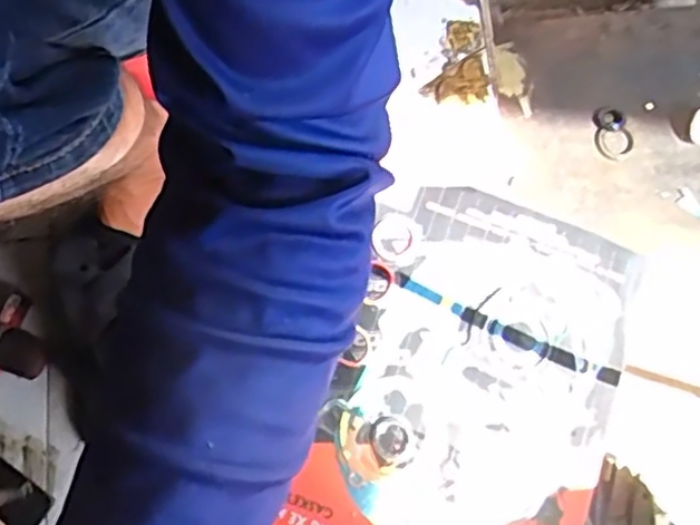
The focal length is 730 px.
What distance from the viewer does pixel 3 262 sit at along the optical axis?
0.608m

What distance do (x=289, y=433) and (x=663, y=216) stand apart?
622mm

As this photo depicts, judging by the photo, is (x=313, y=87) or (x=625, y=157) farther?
(x=625, y=157)

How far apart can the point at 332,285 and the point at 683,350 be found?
63.2 centimetres

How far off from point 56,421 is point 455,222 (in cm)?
37.0

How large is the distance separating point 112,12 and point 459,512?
0.457 meters

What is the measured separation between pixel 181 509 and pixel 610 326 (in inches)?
19.70

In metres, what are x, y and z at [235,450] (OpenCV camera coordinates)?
(-0.036, 0.060, 0.235)

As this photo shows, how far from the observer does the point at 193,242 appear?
0.247 m

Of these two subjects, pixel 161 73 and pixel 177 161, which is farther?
pixel 177 161

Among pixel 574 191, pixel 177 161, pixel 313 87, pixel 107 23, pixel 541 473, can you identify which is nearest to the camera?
pixel 313 87

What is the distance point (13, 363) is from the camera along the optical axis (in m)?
0.577

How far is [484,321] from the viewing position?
616 mm

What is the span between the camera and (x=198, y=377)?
235 millimetres

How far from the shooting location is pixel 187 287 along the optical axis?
0.800 ft

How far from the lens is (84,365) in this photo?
1.760ft

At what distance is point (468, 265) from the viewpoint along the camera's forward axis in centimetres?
63.0

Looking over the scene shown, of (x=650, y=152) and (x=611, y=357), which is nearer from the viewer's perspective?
(x=611, y=357)

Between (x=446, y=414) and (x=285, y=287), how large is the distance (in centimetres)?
38.8

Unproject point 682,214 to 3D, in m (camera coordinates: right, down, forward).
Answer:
(0.338, -0.049, 0.751)

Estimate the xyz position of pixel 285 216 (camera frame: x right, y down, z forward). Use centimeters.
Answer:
(-2.1, -1.5, 23.7)

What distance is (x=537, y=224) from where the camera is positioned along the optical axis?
0.637 m

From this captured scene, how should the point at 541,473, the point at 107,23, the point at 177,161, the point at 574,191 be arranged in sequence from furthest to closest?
the point at 574,191 → the point at 541,473 → the point at 107,23 → the point at 177,161
